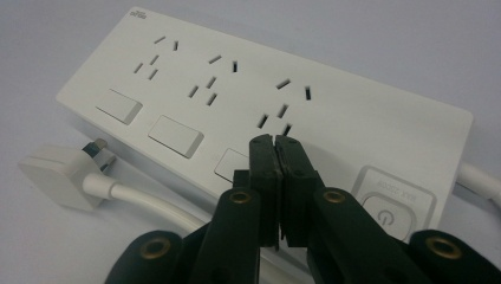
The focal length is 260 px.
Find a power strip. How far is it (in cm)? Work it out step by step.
Position in the image: (181, 88)
Edge pixels: (78, 71), (450, 187)
Size in the image = √((450 − 78)² + (187 − 71)²) = 390 px
Real size ≈ 21.2 cm
Distance from the camera = focal length × real size ÷ size in the image = 260 × 21.2 ÷ 390 = 14.1 cm
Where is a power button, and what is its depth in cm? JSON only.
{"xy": [391, 214], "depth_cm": 9.8}
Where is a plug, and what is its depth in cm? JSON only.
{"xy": [58, 166], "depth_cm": 12.5}
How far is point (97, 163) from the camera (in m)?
0.159
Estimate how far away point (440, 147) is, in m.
0.106
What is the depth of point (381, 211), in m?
0.099
